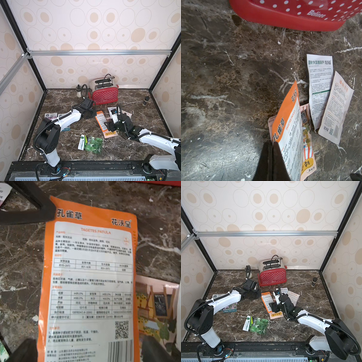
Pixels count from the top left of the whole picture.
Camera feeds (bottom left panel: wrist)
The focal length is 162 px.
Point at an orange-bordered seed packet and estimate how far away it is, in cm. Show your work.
Location: (91, 285)
Endpoints: (41, 293), (136, 300)
Apparent span = √((136 − 41)² + (300 − 293)²) = 95 px
Actual span ≈ 10.2 cm
Distance from the camera = focal length × actual span / apparent span = 162 × 10.2 / 95 = 17.4 cm
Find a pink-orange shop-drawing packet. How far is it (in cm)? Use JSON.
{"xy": [156, 300], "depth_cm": 19.9}
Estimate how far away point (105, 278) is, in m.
0.17
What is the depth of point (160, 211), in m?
0.26
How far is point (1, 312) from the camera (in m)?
0.24
